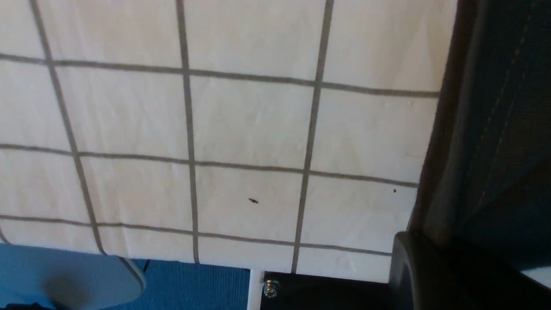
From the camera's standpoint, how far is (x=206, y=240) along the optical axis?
0.199 metres

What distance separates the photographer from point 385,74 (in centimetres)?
14.5

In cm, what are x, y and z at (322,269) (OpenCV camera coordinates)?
(2.4, 5.9, 20.4)

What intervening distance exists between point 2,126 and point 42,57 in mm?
43

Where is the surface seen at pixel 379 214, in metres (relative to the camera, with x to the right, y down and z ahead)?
(0.047, 0.027, 0.181)

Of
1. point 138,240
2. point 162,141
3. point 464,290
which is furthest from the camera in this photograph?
point 138,240

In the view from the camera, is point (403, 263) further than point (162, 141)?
No

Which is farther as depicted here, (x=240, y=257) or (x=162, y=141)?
(x=240, y=257)

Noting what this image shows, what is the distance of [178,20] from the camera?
140 millimetres

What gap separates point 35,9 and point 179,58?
5.2 centimetres

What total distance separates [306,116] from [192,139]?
0.049 m

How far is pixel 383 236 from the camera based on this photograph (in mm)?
188

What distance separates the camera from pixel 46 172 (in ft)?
0.603

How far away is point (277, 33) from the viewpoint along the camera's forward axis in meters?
0.139

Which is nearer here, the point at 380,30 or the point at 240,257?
the point at 380,30

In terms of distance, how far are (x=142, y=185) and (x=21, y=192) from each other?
0.199 feet

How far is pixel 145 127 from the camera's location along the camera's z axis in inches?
6.53

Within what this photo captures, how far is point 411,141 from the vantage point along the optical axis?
6.27 inches

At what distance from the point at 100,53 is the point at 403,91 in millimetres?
113

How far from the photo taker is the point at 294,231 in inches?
7.52

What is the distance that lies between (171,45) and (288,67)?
4.3 cm

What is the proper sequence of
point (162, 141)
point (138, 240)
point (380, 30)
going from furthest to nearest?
point (138, 240) > point (162, 141) > point (380, 30)

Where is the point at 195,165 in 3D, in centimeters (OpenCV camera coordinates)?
(-3.5, 0.4, 17.4)
